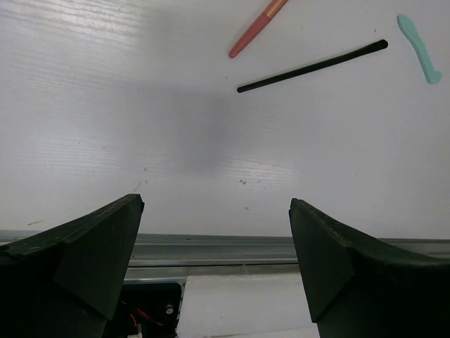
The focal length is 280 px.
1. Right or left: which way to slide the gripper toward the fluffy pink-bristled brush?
Right.
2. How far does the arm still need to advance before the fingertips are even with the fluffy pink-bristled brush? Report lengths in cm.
~19.9cm.
